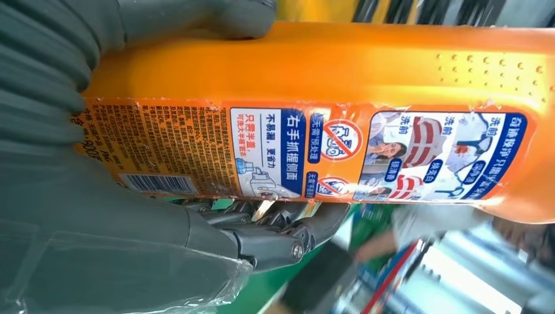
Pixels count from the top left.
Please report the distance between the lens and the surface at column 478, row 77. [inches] 4 inches
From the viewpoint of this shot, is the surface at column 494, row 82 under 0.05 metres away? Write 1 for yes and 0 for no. 0
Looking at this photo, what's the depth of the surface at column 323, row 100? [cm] 10 centimetres
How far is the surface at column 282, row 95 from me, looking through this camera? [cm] 10 centimetres
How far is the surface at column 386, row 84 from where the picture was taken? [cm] 10 centimetres
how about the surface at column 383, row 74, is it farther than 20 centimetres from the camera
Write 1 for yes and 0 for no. 0
